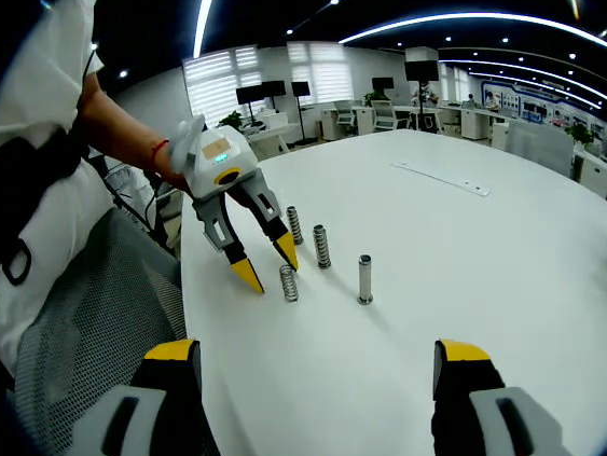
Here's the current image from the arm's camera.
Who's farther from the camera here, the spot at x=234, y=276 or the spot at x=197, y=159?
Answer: The spot at x=234, y=276
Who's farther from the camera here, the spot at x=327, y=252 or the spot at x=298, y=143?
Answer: The spot at x=298, y=143
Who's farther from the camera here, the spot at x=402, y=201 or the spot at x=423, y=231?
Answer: The spot at x=402, y=201
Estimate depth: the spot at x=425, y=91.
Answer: Approximately 3.359 m
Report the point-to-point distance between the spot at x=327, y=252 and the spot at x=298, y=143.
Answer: Approximately 5.021 m
